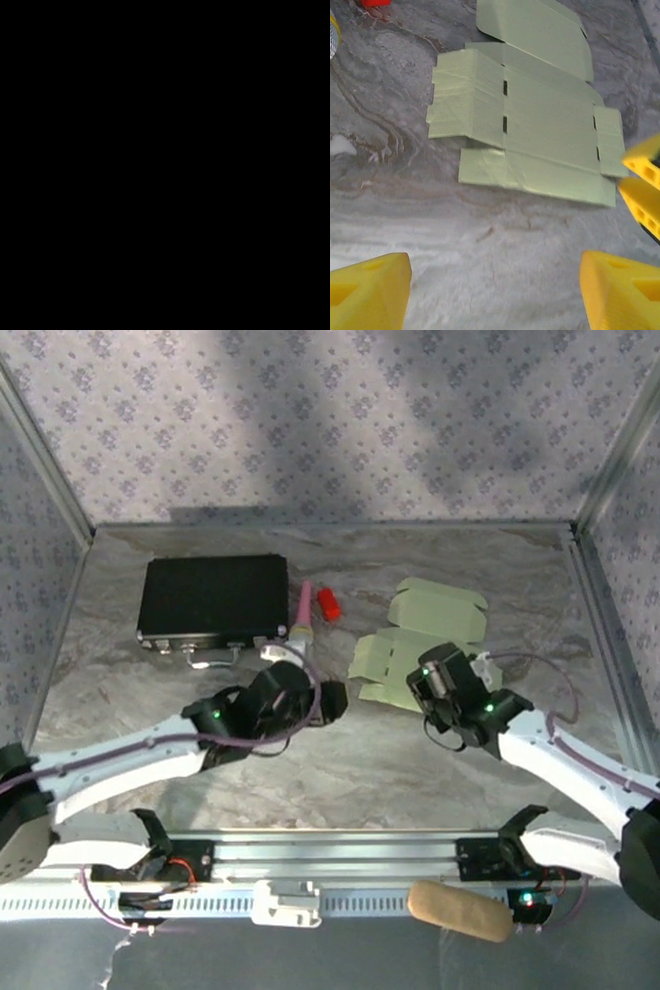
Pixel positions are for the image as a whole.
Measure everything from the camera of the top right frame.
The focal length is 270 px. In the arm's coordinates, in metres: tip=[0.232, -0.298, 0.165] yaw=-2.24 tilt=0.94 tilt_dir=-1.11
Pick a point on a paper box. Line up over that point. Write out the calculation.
Paper box: at (541, 130)
Spot straight below the gripper: (399, 269)
Offset right in the image ≈ 0.132 m
Offset up in the image ≈ 0.147 m
Image right, in the arm's axes = (cos(yaw), sin(yaw)) = (cos(-2.24), sin(-2.24)) = (-0.620, -0.784)
Image up, in the arm's axes = (-sin(yaw), cos(yaw)) = (0.784, -0.620)
Move = offset right × image right + offset up × image up = 0.132 × (-0.620, -0.784) + 0.147 × (0.784, -0.620) = (0.033, -0.195) m
Target = tip + move = (0.232, -0.298) + (0.033, -0.195) = (0.265, -0.493) m
Distance to move = √(0.033² + (-0.195)²) = 0.198 m
Lined up to begin with (within 0.02 m)? 0.198 ≥ 0.02, so no
